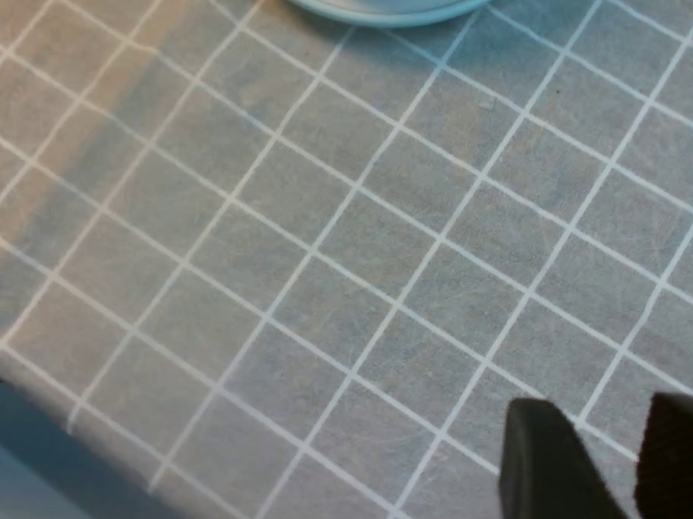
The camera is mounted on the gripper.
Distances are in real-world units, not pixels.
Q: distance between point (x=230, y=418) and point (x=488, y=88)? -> 204 millimetres
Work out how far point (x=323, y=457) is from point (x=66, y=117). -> 210 millimetres
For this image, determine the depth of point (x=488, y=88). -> 348 millimetres
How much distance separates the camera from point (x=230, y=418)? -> 313 millimetres
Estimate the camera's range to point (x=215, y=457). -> 310 millimetres
